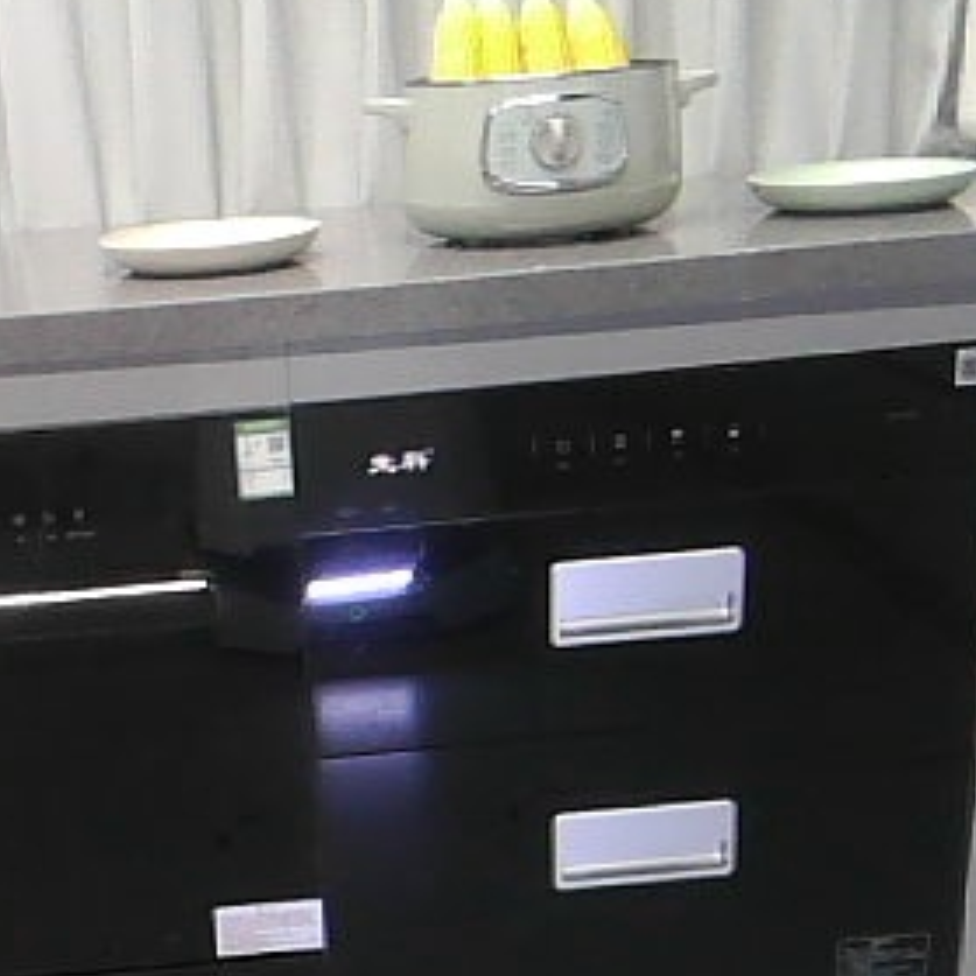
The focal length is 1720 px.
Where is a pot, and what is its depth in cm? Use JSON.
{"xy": [515, 159], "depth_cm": 140.8}
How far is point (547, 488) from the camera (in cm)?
141.7
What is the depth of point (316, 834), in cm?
153.1
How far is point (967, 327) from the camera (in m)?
1.379
